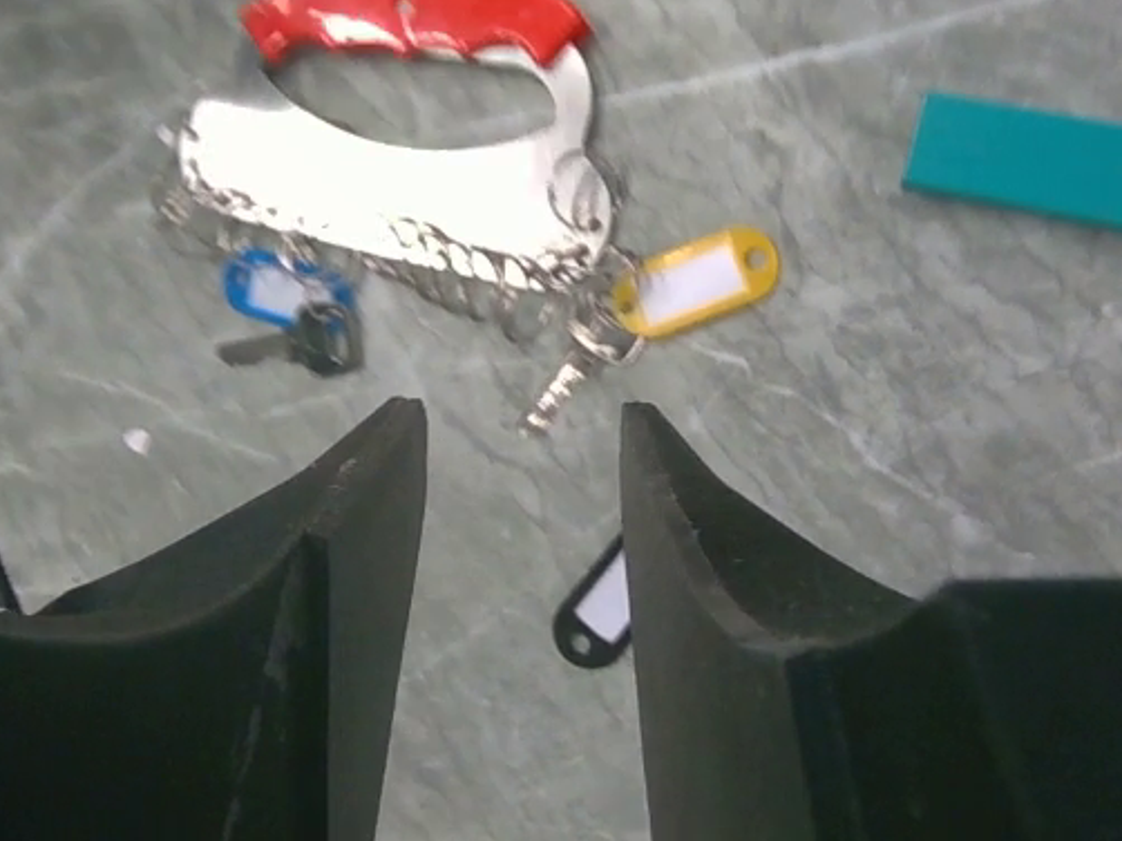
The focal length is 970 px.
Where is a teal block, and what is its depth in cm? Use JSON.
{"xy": [1118, 175], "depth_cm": 24.1}
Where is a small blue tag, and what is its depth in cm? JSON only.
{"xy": [269, 285], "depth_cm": 32.1}
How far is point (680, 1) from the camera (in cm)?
29.0
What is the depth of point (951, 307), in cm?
26.2
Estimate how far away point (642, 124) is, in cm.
29.1
